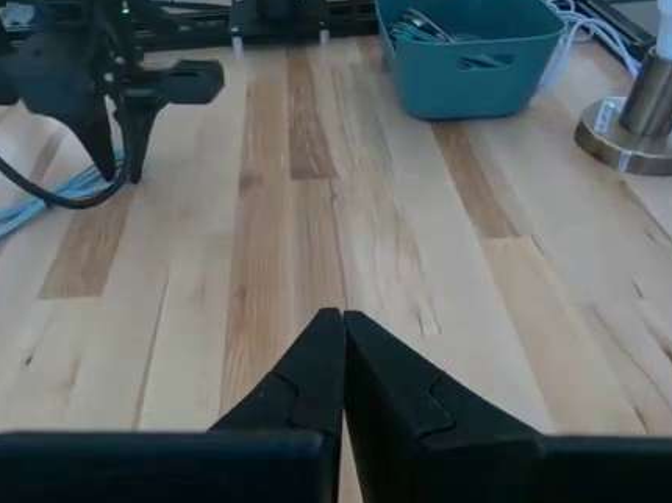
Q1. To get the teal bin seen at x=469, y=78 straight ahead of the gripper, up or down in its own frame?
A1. It's up in the gripper's frame.

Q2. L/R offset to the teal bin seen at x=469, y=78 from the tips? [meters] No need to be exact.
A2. That's 0.14 m right.

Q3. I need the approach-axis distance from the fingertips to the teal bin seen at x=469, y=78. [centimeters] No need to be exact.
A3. Roughly 36 cm.

